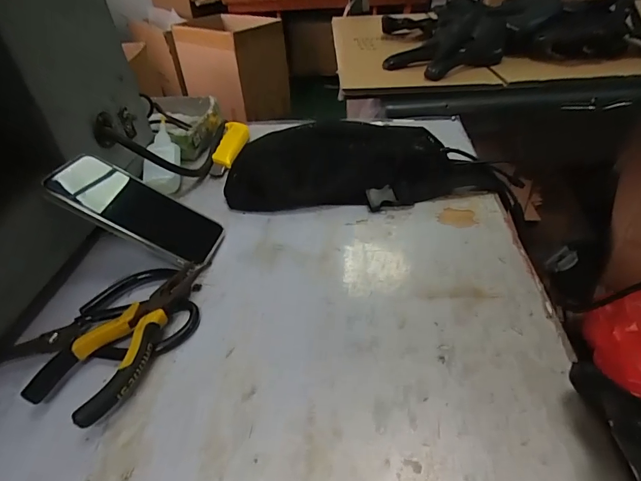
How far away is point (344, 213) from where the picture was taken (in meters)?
0.474

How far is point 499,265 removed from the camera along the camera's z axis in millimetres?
382

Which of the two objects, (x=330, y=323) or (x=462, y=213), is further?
(x=462, y=213)

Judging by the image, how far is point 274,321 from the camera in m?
0.350

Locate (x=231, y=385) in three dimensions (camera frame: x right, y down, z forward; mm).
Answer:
(-68, 110, 300)

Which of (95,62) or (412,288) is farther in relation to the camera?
(95,62)

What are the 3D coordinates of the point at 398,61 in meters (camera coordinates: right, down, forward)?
(0.169, -0.388, 0.856)

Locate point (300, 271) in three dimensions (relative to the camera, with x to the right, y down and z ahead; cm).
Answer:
(-2.0, 3.2, 39.5)

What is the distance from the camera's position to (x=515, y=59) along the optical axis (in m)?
0.836

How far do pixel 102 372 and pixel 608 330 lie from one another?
1235 mm

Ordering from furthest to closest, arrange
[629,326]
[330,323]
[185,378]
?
[629,326], [330,323], [185,378]

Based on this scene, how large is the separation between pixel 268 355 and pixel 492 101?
0.673 metres

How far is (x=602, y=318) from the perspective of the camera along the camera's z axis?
1097 mm

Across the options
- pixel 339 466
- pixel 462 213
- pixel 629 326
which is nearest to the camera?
pixel 339 466

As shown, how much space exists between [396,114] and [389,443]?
1.947ft

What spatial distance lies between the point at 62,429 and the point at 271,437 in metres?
0.153

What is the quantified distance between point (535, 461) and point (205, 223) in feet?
1.207

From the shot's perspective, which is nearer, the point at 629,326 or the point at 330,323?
the point at 330,323

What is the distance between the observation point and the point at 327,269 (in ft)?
1.297

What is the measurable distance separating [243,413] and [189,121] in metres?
0.553

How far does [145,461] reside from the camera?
0.857ft

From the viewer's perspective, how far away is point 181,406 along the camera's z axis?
0.954 feet

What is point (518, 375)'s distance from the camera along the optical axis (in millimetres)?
287
